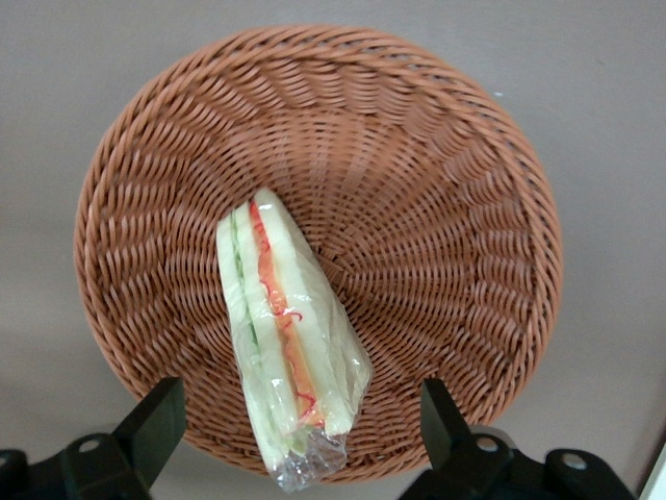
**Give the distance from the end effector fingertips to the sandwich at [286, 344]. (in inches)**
1.7

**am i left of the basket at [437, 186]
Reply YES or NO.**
YES.

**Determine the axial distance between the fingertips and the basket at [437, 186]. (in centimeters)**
10.9

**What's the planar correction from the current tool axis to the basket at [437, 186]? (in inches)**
right by 3.1, up by 3.1

